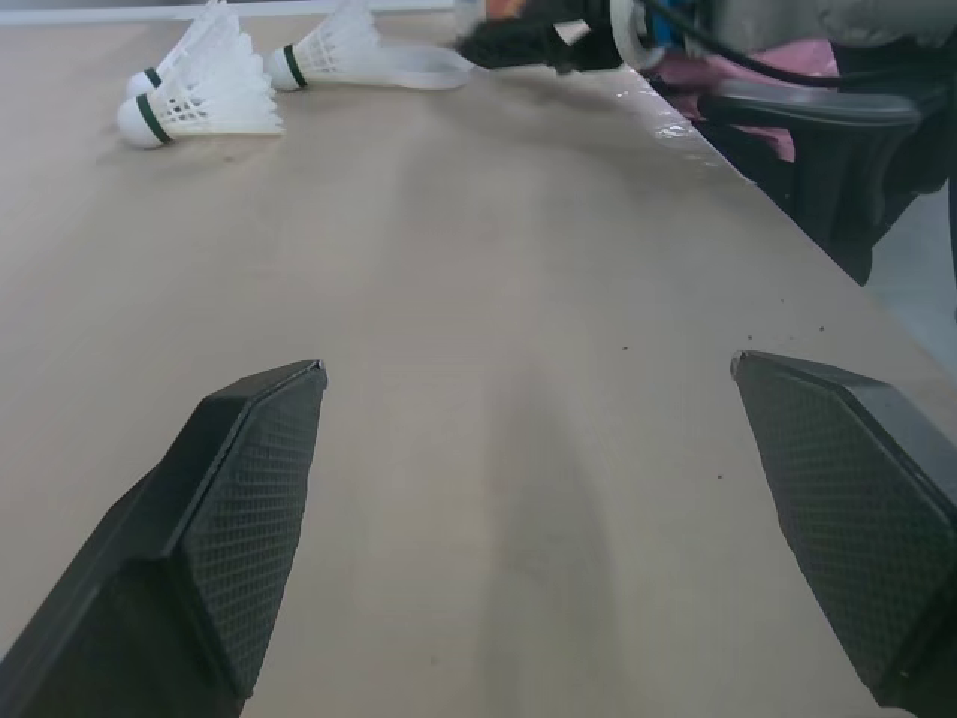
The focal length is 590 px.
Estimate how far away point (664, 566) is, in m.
0.142
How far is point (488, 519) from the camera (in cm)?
15.4
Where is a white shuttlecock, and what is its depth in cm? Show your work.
Position in the image: (217, 93)
Opposite edges: (118, 126), (268, 76)
Span in the image = sqrt((268 - 118)^2 + (126 - 76)^2) = 158 px
Actual span: about 8.2 cm
Depth = focal length * actual span / span in the image = 590 * 8.2 / 158 = 30.6 cm
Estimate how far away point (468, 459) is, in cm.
16.8
